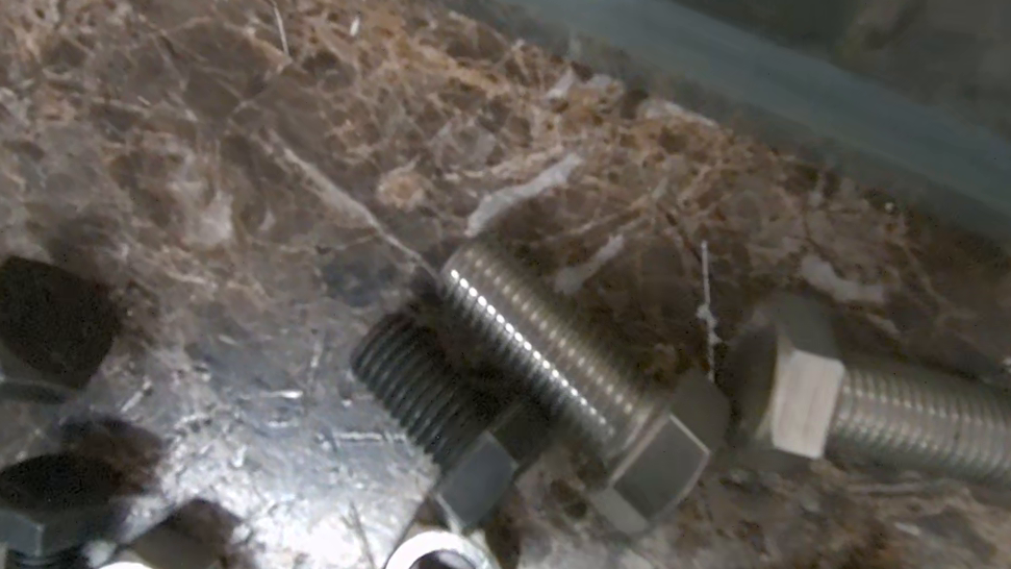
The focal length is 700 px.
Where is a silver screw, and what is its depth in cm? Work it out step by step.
Pixel: (651, 429)
Endpoints: (470, 242), (692, 488)
Span in the image = √((692 − 470)² + (488 − 242)²) = 331 px
Physical span ≈ 4.9 cm
Distance = focal length × physical span ÷ span in the image = 700 × 4.9 ÷ 331 = 10.4 cm
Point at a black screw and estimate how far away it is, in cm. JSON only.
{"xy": [47, 512], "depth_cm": 11.8}
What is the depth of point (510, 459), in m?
0.108
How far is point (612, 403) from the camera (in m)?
0.110
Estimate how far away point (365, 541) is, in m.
0.132
